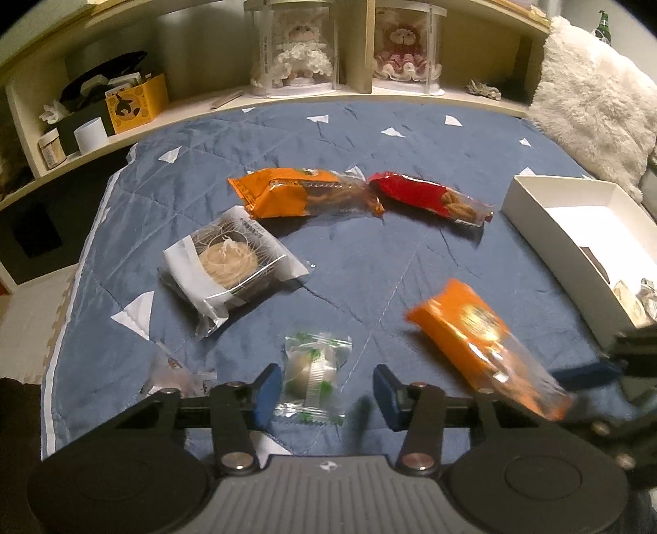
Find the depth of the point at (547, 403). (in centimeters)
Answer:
14.2
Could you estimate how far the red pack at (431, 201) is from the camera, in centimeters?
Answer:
27.2
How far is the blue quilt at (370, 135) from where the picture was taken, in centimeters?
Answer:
38.4
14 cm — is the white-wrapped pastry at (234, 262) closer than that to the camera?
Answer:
No.
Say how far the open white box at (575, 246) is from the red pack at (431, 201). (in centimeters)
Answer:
15.3
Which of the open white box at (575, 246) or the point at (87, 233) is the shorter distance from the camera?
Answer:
open white box at (575, 246)
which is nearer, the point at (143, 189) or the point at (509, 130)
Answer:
point at (143, 189)
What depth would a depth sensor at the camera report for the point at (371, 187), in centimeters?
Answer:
27.9
